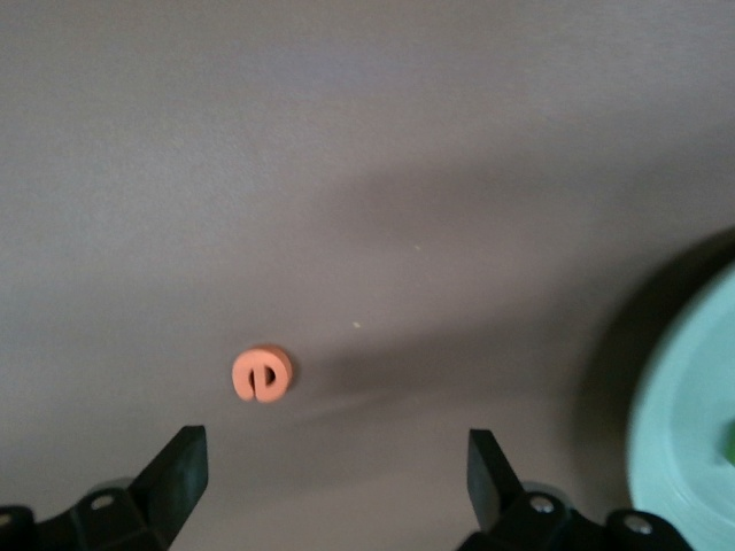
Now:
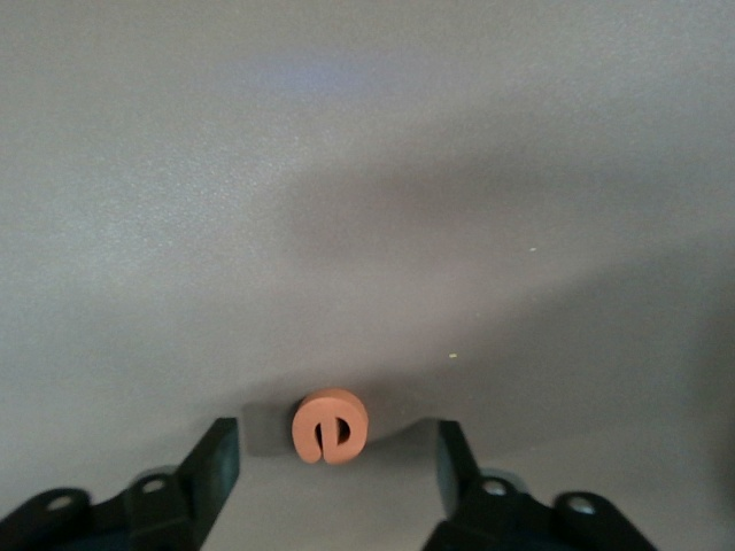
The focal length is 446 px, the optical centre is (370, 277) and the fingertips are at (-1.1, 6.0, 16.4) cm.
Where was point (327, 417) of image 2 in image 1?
[259, 366]
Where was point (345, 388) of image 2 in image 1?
[275, 344]
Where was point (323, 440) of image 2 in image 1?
[255, 383]
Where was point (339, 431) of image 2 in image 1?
[267, 376]
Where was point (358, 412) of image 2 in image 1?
[282, 363]
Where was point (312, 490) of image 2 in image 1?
[248, 422]
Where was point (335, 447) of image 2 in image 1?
[264, 388]
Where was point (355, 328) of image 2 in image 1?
[293, 302]
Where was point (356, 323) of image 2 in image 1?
[296, 298]
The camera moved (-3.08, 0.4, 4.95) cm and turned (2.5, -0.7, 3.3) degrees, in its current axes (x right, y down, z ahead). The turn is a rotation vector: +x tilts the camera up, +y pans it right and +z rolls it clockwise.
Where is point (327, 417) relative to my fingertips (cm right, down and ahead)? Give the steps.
In image 1: (259, 366)
Lens distortion: small
Without the rotation = (259, 366) rotated by (-2.5, 0.7, -3.3) degrees = (270, 392)
Parallax in x = 270 - 327 = -57 px
Pixels from centre = 270 - 370 = -100 px
Depth = (focal length * move right - pixels from centre * move ahead) / parallax = (446 * (-3.08) - (-100) * 4.95) / (-57) = (-1373.68 - (-495)) / (-57) = -878.68 / (-57) = 15.4 cm
Right of the camera = (x - centre x) * depth / focal length = (327 - 370) * 15.4 / 446 = -1.5 cm
Down from the camera = (y - centre y) * depth / focal length = (417 - 277) * 15.4 / 446 = 4.8 cm
From the fingertips = (right, down, depth) - fingertips = (-1.5, 4.8, 15.4) - (-1.1, 6.0, 16.4) = (-0.4, -1.2, -1.0) cm
Would the fingertips close on that exact spot? maybe
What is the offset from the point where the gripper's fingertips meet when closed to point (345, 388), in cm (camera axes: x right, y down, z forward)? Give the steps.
In image 1: (275, 344)
Lens distortion: small
Without the rotation = (275, 344) rotated by (-2.5, 0.7, -3.3) degrees = (285, 369)
Parallax in x = 285 - 345 = -60 px
Pixels from centre = 285 - 370 = -85 px
Depth = (focal length * move right - pixels from centre * move ahead) / parallax = (446 * (-3.08) - (-85) * 4.95) / (-60) = (-1373.68 - (-420.75)) / (-60) = -952.93 / (-60) = 15.9 cm
Right of the camera = (x - centre x) * depth / focal length = (345 - 370) * 15.9 / 446 = -0.9 cm
Down from the camera = (y - centre y) * depth / focal length = (388 - 277) * 15.9 / 446 = 4.0 cm
From the fingertips = (right, down, depth) - fingertips = (-0.9, 4.0, 15.9) - (-1.1, 6.0, 16.4) = (0.2, -2.0, -0.5) cm
Would the fingertips close on that exact spot? no
